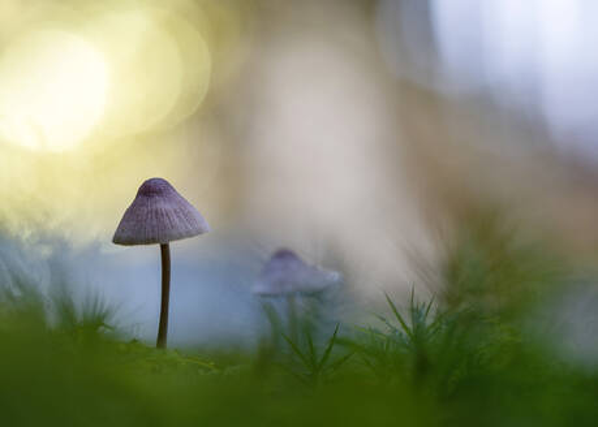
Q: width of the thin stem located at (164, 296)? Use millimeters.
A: 2 mm.
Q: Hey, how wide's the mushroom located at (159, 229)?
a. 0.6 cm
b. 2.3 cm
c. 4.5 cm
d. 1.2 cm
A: b.
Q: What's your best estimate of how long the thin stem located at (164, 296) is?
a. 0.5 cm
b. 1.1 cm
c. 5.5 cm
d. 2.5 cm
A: d.
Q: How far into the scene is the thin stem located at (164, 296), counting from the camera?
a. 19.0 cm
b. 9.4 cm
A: a.
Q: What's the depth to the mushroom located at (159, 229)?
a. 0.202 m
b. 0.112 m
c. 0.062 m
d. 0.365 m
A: a.
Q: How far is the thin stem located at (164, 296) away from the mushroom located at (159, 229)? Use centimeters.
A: 2.0 cm.
